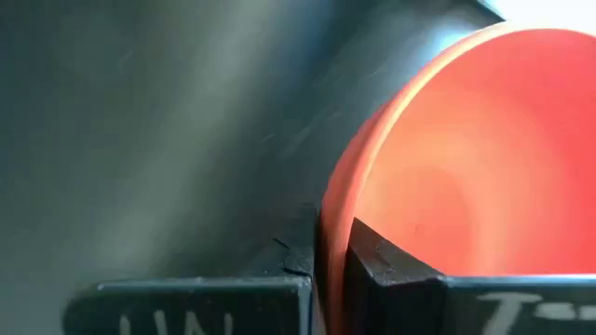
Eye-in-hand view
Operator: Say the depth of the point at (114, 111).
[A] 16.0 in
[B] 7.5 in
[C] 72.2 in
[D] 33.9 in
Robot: B
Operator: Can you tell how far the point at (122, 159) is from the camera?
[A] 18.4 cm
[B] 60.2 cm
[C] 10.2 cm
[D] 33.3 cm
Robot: A
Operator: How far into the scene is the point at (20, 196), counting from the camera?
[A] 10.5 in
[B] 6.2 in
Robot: B
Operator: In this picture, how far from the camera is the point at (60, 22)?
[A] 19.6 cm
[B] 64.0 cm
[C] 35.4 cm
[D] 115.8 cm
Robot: A
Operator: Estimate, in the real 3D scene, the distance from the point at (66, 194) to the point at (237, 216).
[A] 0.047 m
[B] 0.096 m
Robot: B
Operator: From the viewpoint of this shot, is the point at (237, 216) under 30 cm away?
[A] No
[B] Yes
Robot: B
